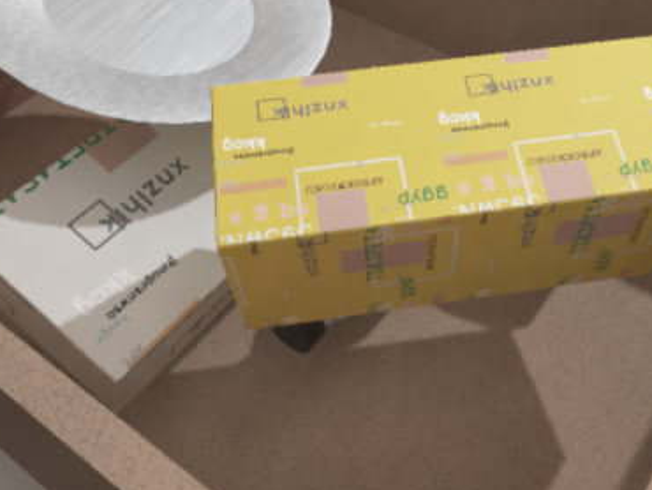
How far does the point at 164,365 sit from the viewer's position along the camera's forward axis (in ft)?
1.470

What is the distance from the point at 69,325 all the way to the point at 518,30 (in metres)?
0.340

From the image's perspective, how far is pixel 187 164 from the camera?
0.432 meters

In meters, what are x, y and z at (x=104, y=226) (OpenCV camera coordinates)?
(-0.107, -0.010, 0.409)

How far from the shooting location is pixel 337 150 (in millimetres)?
315

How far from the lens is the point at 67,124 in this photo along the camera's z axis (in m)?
0.576

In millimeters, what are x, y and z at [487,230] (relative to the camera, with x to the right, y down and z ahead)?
(62, -6, 309)

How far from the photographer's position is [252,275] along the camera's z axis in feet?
1.048

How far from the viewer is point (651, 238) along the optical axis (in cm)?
33.1

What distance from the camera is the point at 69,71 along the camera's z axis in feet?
1.292

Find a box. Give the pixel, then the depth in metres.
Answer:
[110, 254], 0.404 metres

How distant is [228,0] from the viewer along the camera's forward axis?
45.8 centimetres
